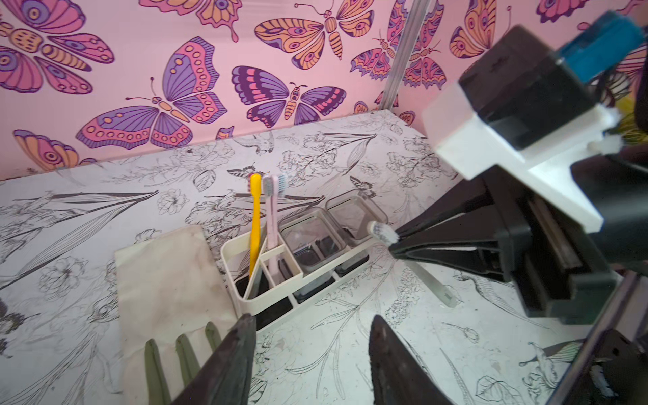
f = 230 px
the yellow brush at column 255, row 217 lateral displacement from the fingertips: 68 millimeters left.
sideways alignment to the holder at column 269, row 304: 48 millimeters left.
the holder at column 269, row 304 distance from viewpoint: 252 millimeters.
fingertip approach offset of the yellow brush at column 255, row 217: 168 millimeters.
